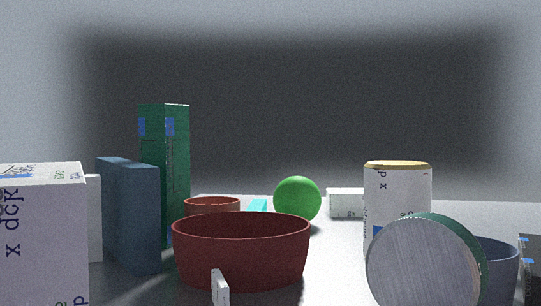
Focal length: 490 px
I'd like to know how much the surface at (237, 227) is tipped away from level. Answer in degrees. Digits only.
84
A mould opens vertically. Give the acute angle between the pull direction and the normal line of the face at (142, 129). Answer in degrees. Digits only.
90
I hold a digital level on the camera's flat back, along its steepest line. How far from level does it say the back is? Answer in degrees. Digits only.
87
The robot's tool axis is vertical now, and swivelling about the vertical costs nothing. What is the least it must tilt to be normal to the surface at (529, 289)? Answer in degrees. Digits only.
90
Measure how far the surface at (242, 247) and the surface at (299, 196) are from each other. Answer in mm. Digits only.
287
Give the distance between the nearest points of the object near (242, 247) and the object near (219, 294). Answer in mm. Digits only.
8
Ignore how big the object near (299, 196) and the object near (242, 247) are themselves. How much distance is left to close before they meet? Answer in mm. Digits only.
145
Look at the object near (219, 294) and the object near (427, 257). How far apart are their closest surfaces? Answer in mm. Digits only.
107
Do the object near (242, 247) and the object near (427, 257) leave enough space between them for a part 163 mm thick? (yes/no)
No
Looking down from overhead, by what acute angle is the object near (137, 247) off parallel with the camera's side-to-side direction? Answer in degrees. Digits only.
60
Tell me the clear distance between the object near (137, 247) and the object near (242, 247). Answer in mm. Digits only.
11
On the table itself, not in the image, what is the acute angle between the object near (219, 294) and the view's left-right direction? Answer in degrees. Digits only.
75
